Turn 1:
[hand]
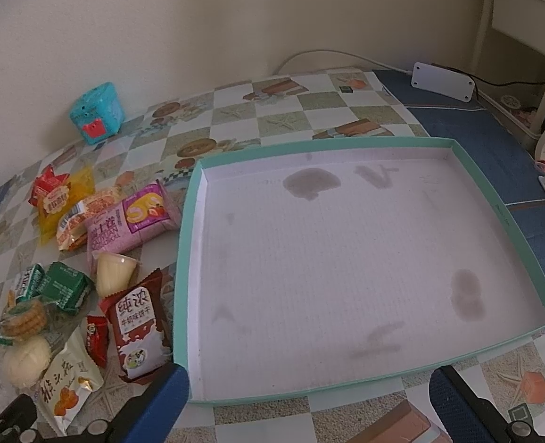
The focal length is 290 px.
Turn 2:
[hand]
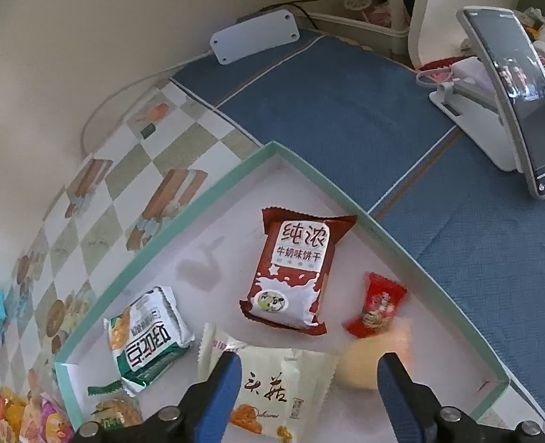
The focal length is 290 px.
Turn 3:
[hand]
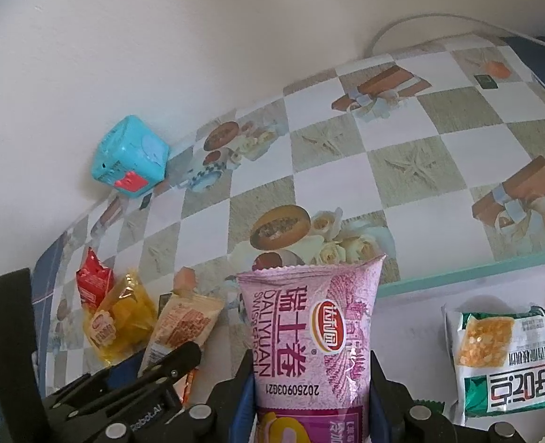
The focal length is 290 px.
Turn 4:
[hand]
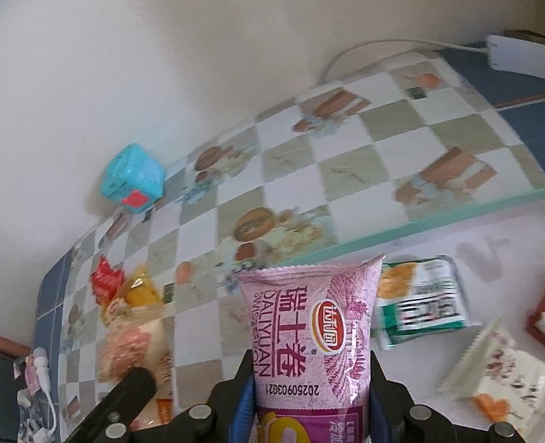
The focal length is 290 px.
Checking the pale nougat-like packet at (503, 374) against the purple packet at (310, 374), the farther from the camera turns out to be the pale nougat-like packet.
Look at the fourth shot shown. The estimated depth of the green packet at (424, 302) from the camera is 17 cm.
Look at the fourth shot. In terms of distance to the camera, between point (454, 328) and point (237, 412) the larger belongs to point (454, 328).
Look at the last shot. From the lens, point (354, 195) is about 27 cm away.
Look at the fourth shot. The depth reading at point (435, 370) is 16 cm.
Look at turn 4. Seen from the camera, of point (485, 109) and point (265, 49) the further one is point (265, 49).
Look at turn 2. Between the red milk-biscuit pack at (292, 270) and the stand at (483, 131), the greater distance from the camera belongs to the stand.
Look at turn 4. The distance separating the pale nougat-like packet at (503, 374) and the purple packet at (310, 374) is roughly 14 cm.
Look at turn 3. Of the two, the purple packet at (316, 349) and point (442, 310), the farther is point (442, 310).
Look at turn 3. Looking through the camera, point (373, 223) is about 20 cm away.
